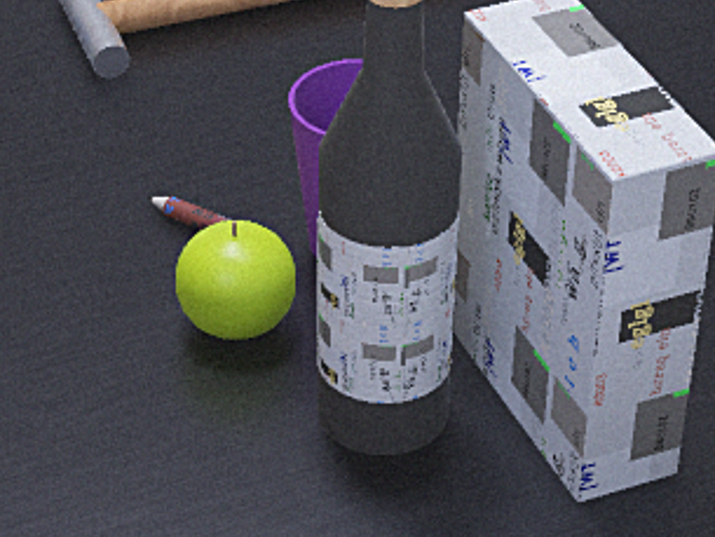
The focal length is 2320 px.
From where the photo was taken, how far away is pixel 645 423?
1.287 m

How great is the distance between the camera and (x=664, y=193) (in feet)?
3.892

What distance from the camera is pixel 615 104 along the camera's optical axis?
1.217m

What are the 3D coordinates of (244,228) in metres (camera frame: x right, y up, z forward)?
(-0.067, 0.024, 1.388)

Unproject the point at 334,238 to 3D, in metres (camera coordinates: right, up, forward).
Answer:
(-0.013, 0.016, 1.252)

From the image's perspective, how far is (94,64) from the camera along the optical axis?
5.310ft

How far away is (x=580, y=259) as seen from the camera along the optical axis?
122.4 centimetres

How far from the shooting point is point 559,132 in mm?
1211

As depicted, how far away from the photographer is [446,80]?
5.350 feet

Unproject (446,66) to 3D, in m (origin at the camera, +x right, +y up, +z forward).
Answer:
(0.062, 0.141, 1.644)

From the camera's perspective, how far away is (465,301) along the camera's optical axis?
1.387m

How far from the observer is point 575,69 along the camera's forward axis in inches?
48.90
